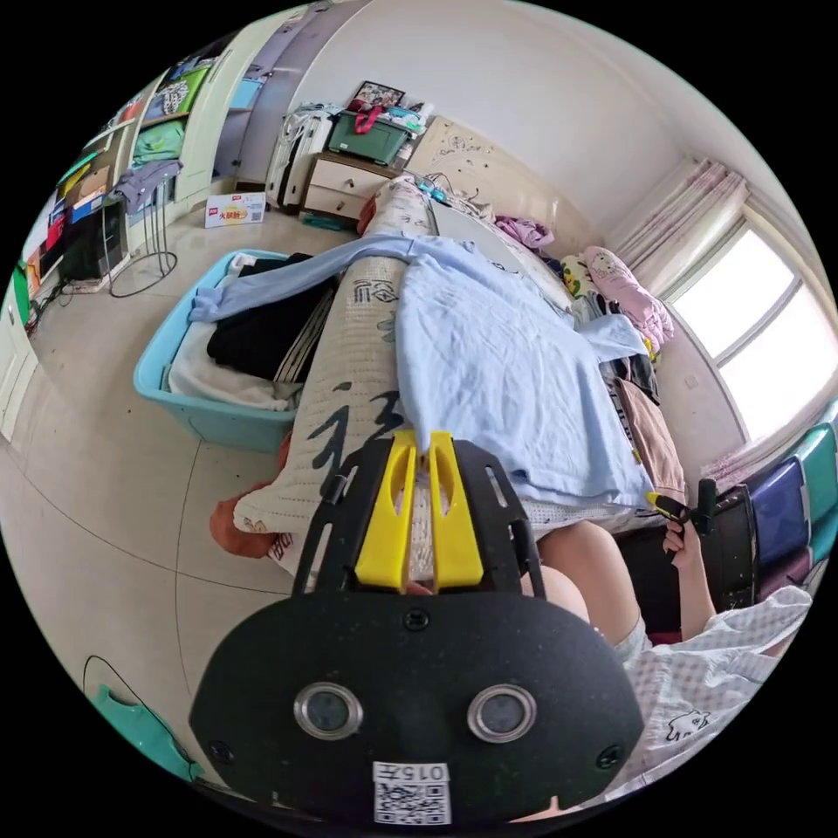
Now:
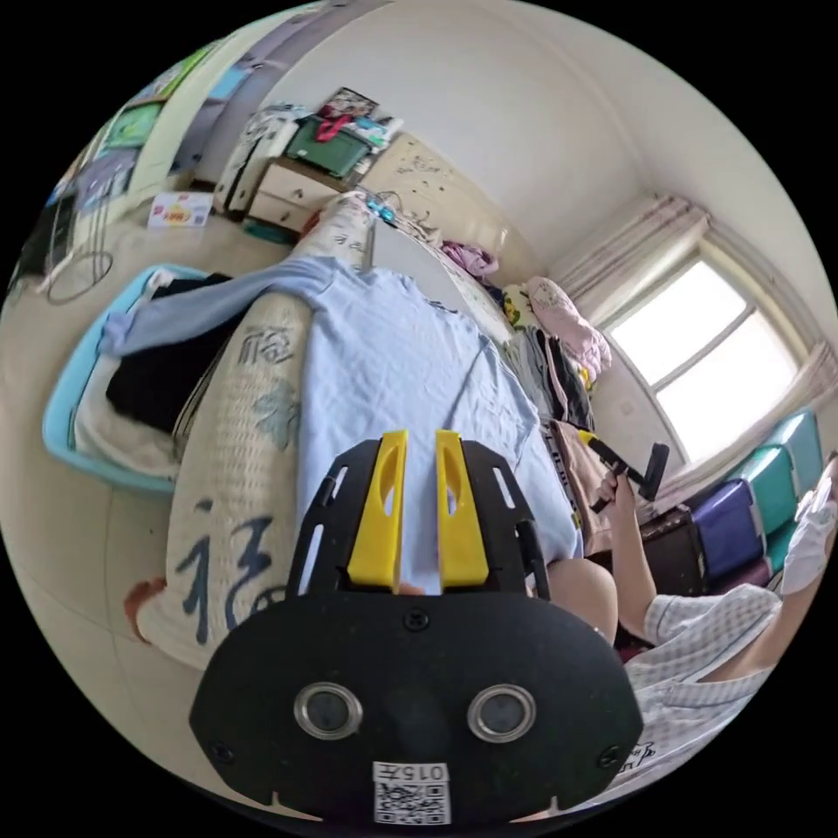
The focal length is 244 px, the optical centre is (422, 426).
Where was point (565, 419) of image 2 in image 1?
[628, 378]
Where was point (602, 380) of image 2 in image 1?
[665, 351]
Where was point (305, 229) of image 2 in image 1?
[362, 215]
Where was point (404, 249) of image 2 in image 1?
[462, 225]
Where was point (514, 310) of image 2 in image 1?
[574, 280]
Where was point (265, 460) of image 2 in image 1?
[392, 359]
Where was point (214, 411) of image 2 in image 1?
[341, 332]
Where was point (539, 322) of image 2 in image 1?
[599, 290]
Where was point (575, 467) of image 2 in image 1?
[639, 423]
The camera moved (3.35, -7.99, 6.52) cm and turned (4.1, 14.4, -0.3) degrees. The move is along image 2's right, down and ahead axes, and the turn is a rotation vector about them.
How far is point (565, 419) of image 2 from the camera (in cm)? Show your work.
In image 1: (628, 378)
Lens distortion: too large to triangulate
Depth ≈ 72.7 cm
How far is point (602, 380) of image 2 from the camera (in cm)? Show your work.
In image 1: (665, 351)
Lens distortion: too large to triangulate
Depth ≈ 167.5 cm
